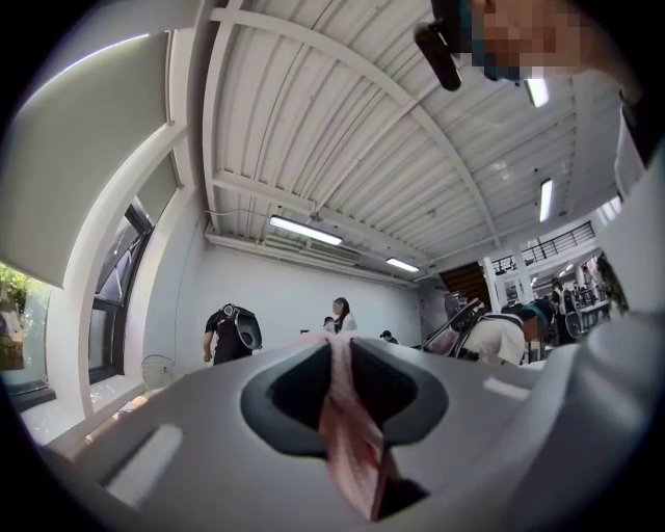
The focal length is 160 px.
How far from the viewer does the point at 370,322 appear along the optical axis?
13.083 ft

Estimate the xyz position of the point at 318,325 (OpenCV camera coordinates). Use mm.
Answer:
(-390, 1332, 3258)

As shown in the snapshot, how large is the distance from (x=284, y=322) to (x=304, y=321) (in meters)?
0.443

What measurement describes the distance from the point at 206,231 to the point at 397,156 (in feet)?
10.161

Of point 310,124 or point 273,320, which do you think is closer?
point 310,124

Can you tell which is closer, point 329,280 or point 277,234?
point 277,234

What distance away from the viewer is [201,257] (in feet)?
7.504

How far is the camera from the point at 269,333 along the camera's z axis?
8.866 feet

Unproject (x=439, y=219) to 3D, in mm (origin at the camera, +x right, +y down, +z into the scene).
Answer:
(1785, -787, 2378)

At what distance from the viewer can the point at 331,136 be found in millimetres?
1325

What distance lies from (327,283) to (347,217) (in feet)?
5.932

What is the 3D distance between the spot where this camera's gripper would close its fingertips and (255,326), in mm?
1896

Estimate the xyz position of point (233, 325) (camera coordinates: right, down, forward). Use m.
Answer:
(-1.087, 0.644, 1.410)

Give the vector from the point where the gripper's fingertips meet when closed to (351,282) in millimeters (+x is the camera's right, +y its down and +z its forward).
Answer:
(402, 409, 4013)

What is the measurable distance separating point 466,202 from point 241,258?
410.9 centimetres

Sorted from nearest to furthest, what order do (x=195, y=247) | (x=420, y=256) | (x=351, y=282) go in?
1. (x=195, y=247)
2. (x=420, y=256)
3. (x=351, y=282)

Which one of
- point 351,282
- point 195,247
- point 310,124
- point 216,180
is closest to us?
point 310,124

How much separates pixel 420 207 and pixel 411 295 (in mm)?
4097

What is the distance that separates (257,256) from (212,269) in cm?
91.4

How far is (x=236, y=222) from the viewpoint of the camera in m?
2.583

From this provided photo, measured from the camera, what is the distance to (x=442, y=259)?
3.763 meters

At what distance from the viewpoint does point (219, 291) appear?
8.032 ft

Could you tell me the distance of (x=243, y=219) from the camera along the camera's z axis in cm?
250.9

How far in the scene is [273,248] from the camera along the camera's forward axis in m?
2.842

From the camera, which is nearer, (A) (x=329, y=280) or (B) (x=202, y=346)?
(B) (x=202, y=346)

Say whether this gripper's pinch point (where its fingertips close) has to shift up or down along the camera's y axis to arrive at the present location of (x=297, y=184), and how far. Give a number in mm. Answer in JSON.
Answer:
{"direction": "up", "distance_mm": 1125}

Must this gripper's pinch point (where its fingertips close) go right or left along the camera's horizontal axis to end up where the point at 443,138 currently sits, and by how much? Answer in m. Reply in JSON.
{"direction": "right", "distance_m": 1.025}
